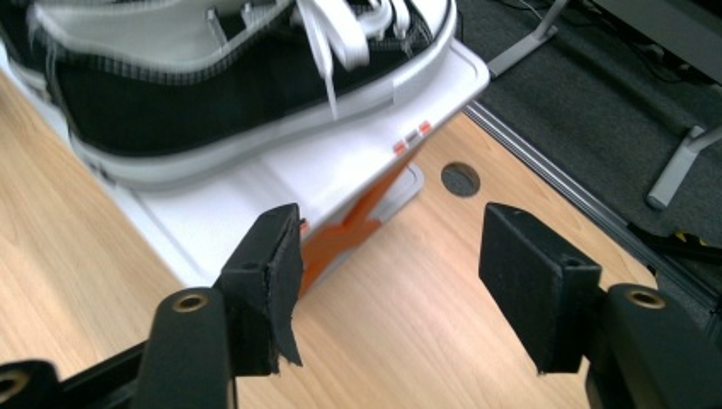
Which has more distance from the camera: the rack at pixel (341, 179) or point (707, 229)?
point (707, 229)

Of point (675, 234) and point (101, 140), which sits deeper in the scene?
point (675, 234)

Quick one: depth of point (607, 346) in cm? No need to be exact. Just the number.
7

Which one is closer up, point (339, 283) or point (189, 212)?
point (189, 212)

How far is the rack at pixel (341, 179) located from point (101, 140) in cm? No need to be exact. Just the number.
12

